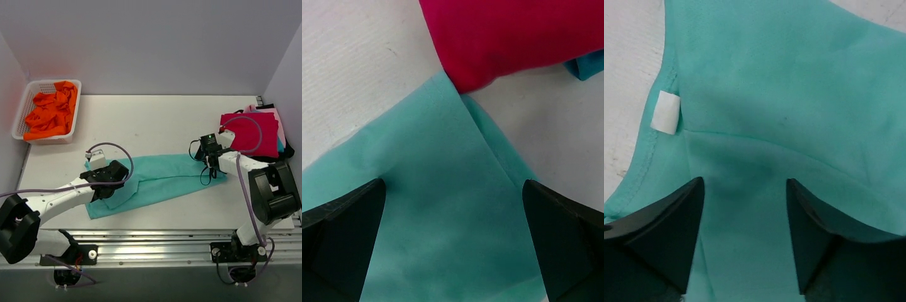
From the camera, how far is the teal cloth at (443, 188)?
Maybe 0.152 m.
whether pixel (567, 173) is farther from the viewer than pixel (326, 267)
Yes.
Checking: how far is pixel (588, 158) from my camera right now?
0.158 m.
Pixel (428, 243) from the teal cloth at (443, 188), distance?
About 0.038 m, straight-line.
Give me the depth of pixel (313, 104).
It's roughly 0.158 m from the lens.
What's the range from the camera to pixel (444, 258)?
About 0.159 m.
